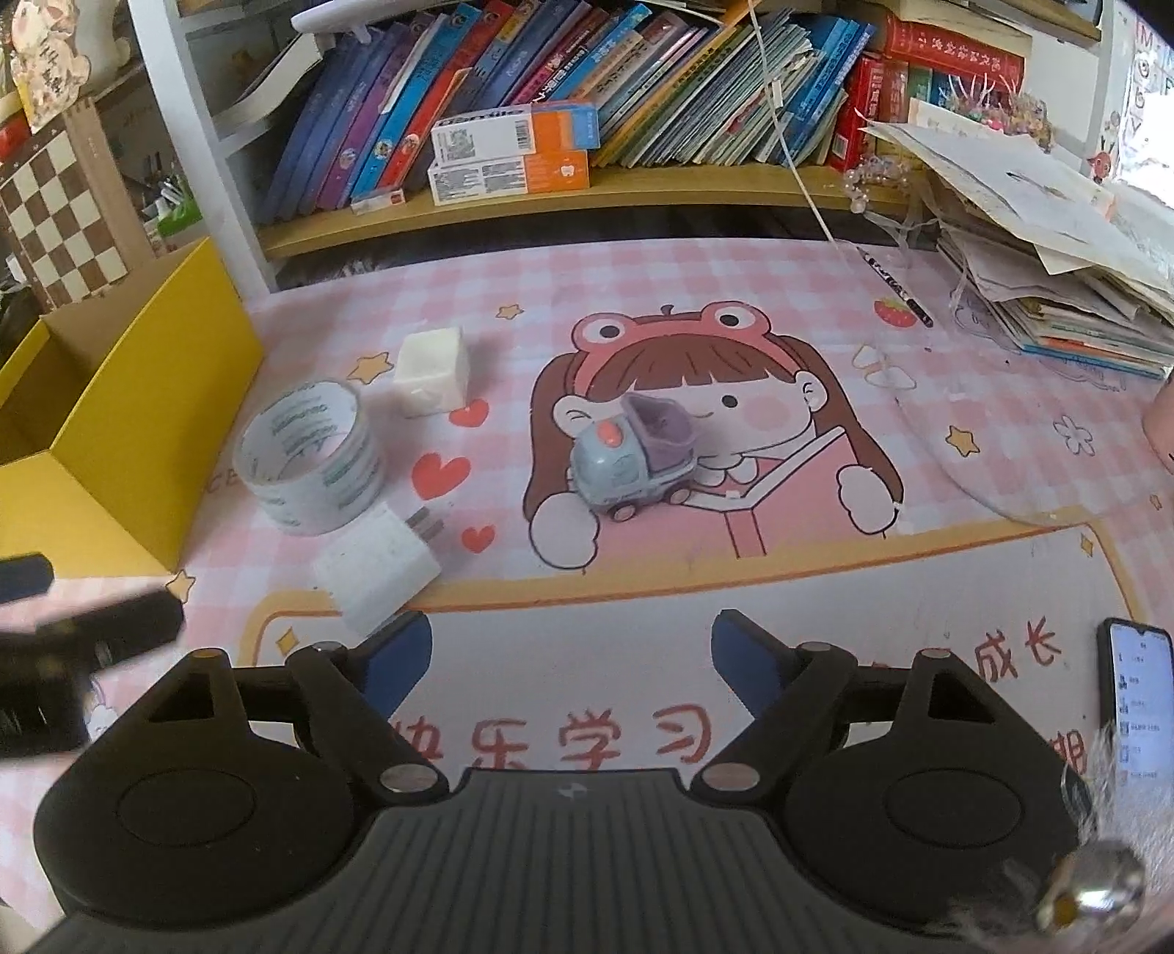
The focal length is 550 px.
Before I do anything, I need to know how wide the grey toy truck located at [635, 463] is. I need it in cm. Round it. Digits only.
5
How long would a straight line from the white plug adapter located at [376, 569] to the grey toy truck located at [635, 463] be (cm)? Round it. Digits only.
13
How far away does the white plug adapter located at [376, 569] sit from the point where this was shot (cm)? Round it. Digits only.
23
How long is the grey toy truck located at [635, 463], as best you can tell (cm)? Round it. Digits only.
7
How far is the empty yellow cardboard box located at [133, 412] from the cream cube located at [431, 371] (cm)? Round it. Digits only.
19
